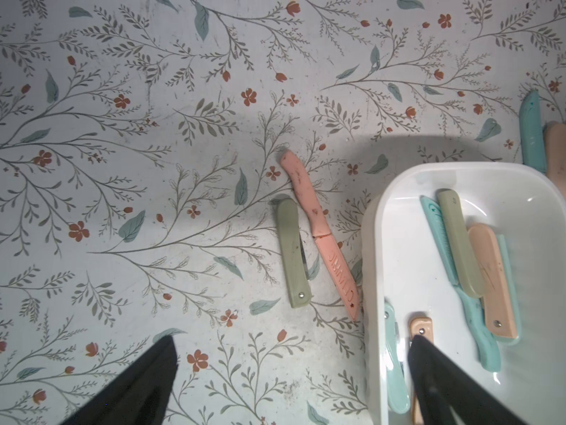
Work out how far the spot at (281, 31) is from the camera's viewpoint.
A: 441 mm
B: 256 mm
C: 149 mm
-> B
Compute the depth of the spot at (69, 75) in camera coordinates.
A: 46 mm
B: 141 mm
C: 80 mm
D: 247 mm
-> D
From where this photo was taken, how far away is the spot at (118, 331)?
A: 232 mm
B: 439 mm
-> A
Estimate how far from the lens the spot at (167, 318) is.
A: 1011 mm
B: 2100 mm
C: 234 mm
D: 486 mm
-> C
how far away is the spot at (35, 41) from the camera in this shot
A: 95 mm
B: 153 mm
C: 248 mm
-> C
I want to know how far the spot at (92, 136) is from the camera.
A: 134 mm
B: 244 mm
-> B
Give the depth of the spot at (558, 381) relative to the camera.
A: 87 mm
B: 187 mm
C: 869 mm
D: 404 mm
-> B
